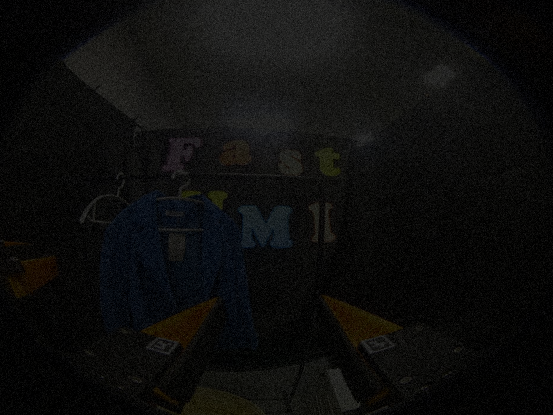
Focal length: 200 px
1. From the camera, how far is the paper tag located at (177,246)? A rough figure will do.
19 inches
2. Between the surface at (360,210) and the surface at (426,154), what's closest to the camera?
the surface at (426,154)
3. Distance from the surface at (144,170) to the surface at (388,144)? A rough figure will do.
65 inches
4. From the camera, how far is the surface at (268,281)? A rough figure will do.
41 inches
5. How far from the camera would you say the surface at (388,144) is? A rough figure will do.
38 inches
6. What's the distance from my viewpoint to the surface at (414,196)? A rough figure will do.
29 inches
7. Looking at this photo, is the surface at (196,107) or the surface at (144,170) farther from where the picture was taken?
the surface at (196,107)
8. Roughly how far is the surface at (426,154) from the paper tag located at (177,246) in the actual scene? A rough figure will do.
44 inches
